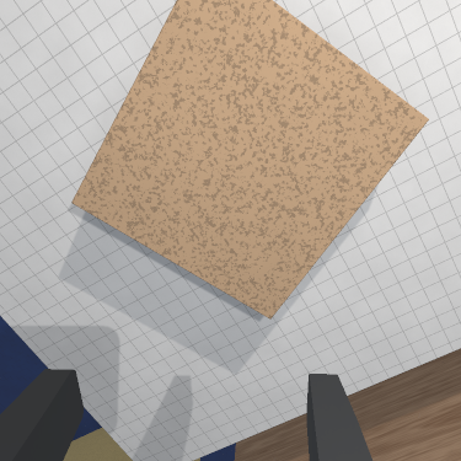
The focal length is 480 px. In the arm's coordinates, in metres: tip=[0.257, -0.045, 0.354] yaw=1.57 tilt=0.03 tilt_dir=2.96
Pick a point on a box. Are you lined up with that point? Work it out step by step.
Box: at (244, 143)
Where the gripper would land: (243, 165)
Offset right in the image ≈ 0.001 m
Offset up in the image ≈ 0.018 m
Image right, in the arm's axes = (cos(yaw), sin(yaw)) = (cos(1.57), sin(1.57)) = (0.001, 1.000)
Image up, in the arm's axes = (-sin(yaw), cos(yaw)) = (-1.000, 0.001)
Move = offset right × image right + offset up × image up = 0.001 × (0.001, 1.000) + 0.018 × (-1.000, 0.001) = (-0.018, 0.001) m
Target = tip + move = (0.257, -0.045) + (-0.018, 0.001) = (0.239, -0.044) m
Distance to move = √((-0.018)² + 0.001²) = 0.018 m
Lined up (within 0.02 m)? 0.018 < 0.02, so yes
